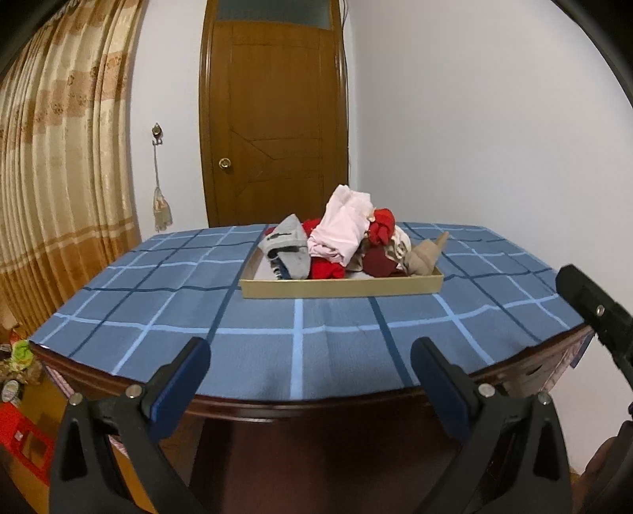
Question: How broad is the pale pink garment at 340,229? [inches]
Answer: 2.7 in.

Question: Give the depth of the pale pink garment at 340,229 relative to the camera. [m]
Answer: 0.343 m.

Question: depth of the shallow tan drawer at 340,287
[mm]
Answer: 332 mm.

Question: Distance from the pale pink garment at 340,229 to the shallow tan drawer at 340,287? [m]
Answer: 0.083 m.

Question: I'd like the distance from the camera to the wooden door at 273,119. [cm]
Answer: 117.1 cm.

